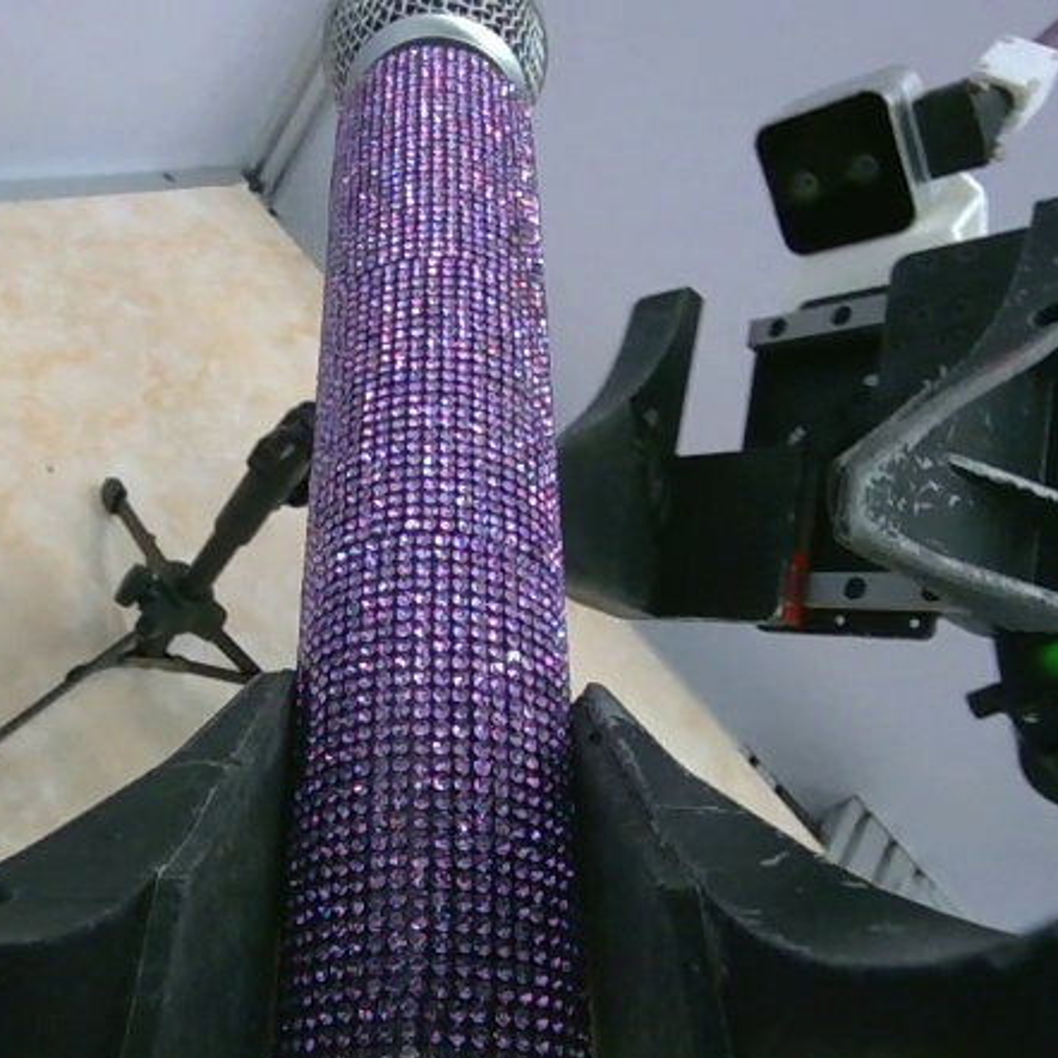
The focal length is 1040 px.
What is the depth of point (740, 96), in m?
0.698
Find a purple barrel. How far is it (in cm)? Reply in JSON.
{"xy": [432, 551], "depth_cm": 13.4}
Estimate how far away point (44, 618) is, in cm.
52.3
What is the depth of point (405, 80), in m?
0.180
